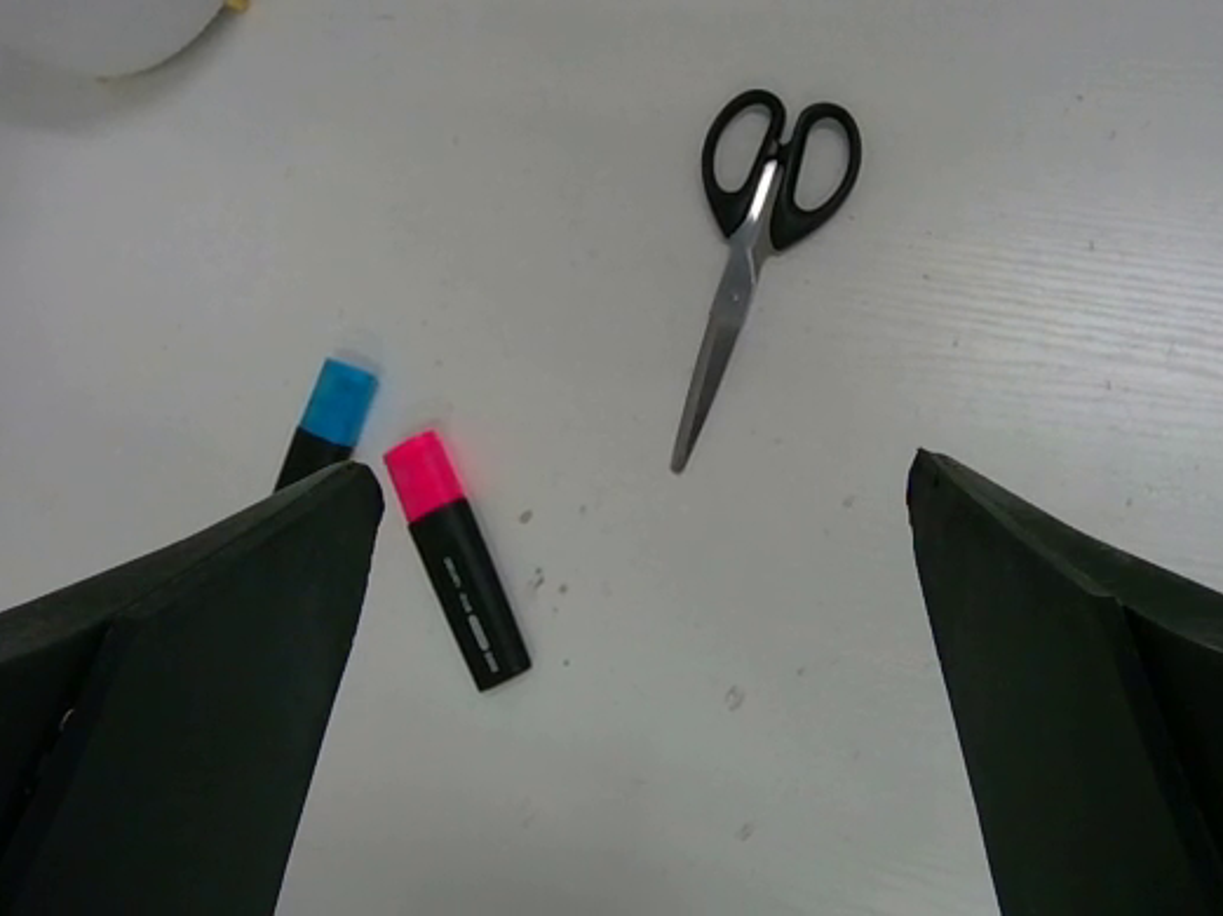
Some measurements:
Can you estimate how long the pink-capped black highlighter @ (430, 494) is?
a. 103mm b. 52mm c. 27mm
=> a.
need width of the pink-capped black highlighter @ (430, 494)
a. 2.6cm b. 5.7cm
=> a.
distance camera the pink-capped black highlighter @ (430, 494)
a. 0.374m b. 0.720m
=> a.
